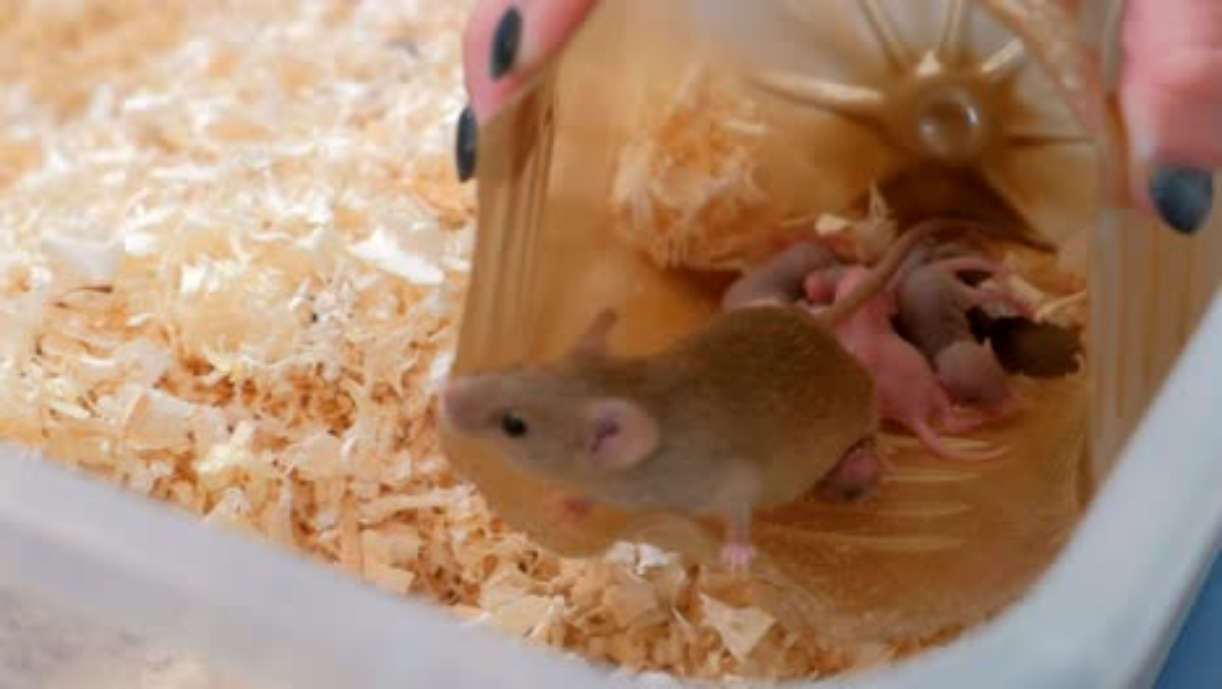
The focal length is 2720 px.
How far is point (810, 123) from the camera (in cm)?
54.7
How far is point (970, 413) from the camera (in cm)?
49.0
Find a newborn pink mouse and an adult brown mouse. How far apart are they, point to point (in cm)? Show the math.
Newborn pink mouse: at (902, 371), depth ≈ 48.8 cm
Adult brown mouse: at (693, 411), depth ≈ 44.8 cm
Gap in the image plane ≈ 3.9 cm
Depth gap = 48.8 - 44.8 = 4.0 cm
Straight-line distance = √(gap in the image plane² + depth gap²) = √(3.9² + 4.0²) = 5.6 cm
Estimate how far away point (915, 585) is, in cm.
45.6
